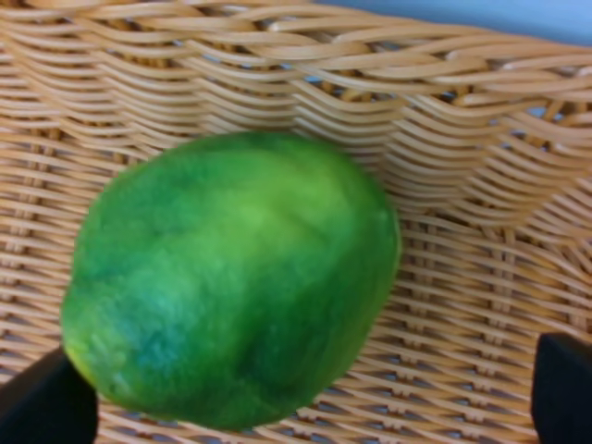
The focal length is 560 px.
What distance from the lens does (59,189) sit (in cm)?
17.3

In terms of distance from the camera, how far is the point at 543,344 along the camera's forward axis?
11.1cm

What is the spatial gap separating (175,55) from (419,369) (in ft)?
0.384

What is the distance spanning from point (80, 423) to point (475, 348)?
4.65 inches

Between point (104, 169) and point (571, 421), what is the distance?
0.139 metres

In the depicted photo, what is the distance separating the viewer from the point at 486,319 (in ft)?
0.577

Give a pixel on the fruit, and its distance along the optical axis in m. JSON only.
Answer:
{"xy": [231, 277], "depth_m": 0.101}

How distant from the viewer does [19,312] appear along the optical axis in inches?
6.75

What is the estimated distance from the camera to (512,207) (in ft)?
0.540

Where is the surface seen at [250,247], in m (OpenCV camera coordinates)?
(-0.008, 0.004, 0.104)

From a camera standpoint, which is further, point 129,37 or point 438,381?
point 438,381

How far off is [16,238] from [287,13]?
0.111 m

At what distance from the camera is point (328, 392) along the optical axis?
176mm

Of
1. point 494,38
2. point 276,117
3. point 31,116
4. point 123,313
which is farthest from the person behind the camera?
point 31,116

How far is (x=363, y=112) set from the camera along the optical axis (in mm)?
134

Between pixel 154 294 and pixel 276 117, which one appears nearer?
pixel 154 294

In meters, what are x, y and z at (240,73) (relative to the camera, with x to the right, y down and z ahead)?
(-0.013, -0.035, 0.129)

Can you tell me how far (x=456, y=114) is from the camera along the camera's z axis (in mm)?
130
